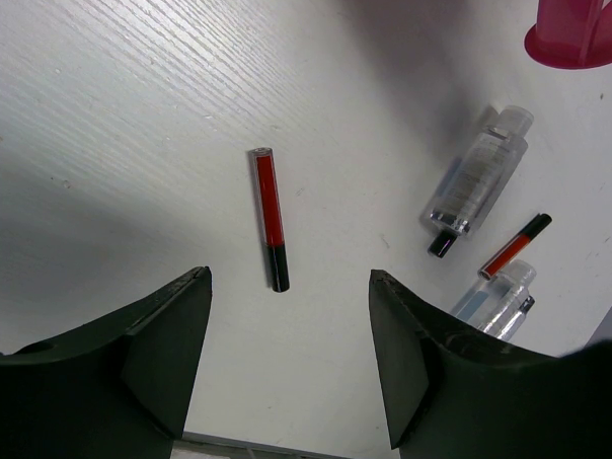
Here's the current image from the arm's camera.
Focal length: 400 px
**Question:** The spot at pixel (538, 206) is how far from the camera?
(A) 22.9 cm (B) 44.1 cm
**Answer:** B

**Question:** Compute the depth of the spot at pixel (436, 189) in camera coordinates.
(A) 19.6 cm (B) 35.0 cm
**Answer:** B

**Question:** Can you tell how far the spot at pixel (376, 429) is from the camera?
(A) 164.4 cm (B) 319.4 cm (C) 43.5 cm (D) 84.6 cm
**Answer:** C

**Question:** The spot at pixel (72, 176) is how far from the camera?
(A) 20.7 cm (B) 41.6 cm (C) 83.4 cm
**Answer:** A

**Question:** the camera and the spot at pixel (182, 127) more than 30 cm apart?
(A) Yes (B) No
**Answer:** B

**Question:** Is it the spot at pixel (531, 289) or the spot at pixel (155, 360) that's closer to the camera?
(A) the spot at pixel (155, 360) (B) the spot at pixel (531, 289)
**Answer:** A

